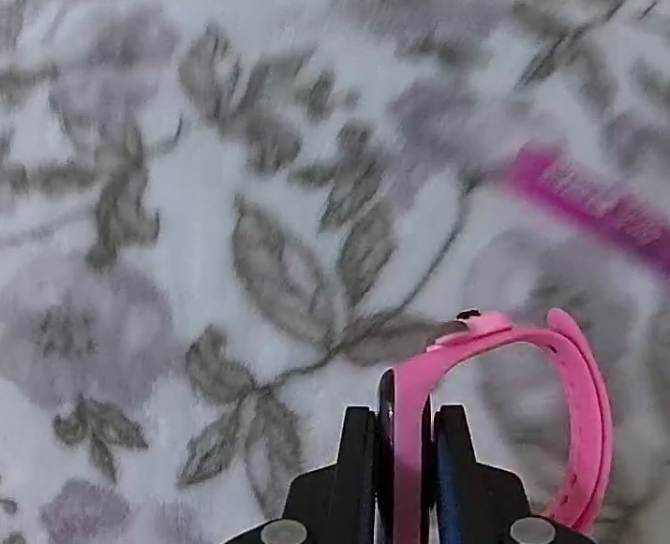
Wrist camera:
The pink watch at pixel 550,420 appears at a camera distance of 17 centimetres.
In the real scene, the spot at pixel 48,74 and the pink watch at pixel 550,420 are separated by 25 centimetres, point to point.
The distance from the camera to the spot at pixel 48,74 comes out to 23 centimetres.
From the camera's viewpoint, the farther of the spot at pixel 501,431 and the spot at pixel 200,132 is the spot at pixel 200,132.
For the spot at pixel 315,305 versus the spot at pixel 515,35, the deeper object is the spot at pixel 515,35.
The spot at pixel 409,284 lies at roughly 19 centimetres from the camera.
